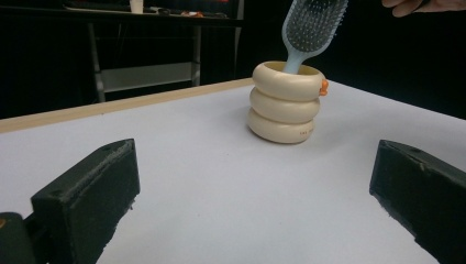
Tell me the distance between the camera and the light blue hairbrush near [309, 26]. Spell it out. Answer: thirteen inches
